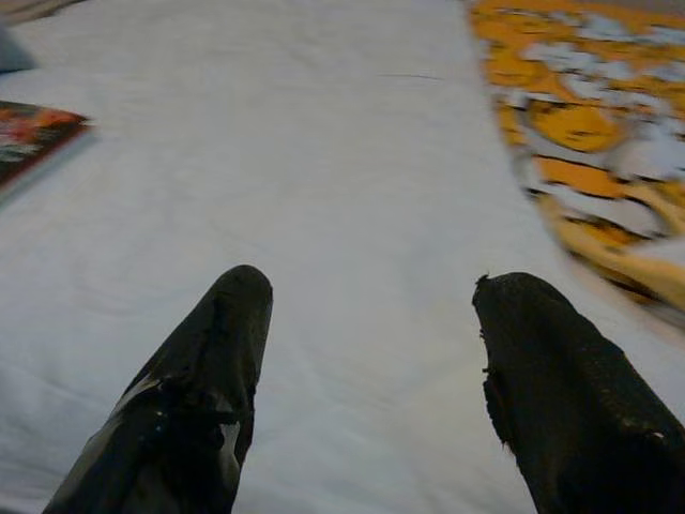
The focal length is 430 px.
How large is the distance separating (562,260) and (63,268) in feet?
1.344

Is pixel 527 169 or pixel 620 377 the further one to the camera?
pixel 527 169

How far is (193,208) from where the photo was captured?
1.269 ft

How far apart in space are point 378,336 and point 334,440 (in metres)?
0.077

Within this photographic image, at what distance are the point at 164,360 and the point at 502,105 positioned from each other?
0.617m

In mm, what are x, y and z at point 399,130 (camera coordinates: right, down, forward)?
(73, -149, 532)

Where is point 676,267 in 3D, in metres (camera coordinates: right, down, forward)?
(0.257, 0.013, 0.326)

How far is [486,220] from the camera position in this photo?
414 mm

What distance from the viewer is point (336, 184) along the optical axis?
435 millimetres

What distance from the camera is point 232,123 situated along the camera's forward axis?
0.503m

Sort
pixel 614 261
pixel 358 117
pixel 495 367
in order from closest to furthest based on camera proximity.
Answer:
pixel 495 367, pixel 614 261, pixel 358 117

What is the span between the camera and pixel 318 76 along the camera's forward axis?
2.057 feet

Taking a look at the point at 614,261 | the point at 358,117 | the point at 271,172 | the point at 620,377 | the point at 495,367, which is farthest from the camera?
the point at 358,117

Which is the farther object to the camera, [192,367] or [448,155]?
[448,155]

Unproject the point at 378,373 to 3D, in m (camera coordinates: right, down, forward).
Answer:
(0.026, 0.084, 0.292)

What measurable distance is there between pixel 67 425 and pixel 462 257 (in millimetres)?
317

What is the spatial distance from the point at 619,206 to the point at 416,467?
1.076ft

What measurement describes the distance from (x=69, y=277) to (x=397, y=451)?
26.4cm

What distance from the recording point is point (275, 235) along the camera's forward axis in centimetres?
37.4

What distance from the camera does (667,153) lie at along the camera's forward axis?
478 mm

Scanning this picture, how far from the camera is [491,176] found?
18.57 inches

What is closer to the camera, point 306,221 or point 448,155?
point 306,221

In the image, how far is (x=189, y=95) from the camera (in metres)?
0.541
